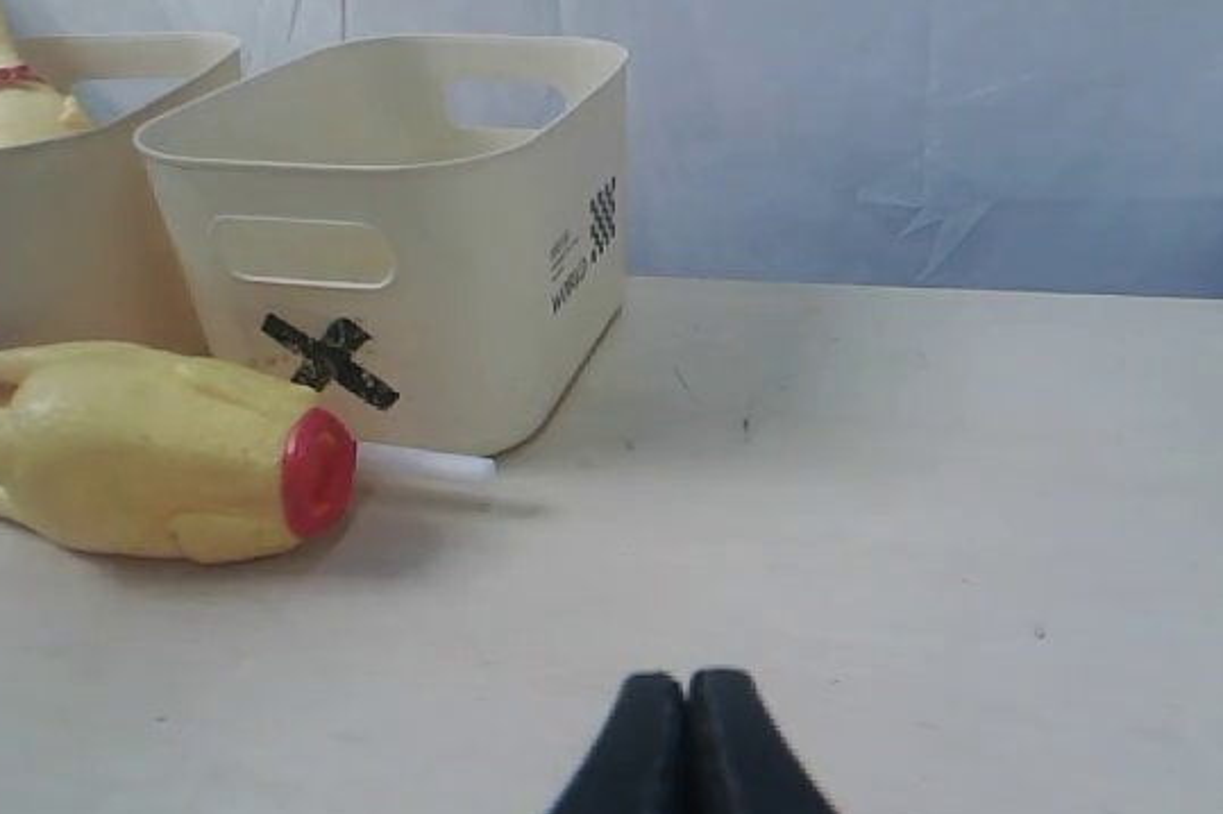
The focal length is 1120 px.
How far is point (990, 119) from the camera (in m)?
0.739
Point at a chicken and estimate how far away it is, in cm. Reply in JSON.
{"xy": [107, 445], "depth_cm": 41.1}
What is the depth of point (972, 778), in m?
0.352
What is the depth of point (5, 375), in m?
0.452
